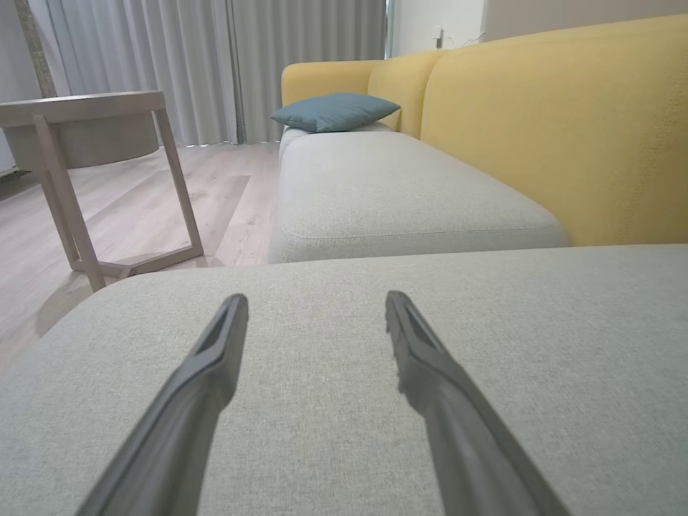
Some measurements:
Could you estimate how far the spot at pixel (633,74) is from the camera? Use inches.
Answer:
The spot at pixel (633,74) sits about 23.5 inches away.
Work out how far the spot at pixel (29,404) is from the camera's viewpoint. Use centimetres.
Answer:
I'd estimate 24.6 centimetres.
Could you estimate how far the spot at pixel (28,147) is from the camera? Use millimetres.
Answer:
758 millimetres or so.
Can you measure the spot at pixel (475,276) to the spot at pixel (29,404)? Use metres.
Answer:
Estimated: 0.439 metres.
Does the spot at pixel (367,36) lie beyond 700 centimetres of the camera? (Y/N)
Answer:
N
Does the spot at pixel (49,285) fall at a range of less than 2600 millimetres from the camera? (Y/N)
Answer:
Y
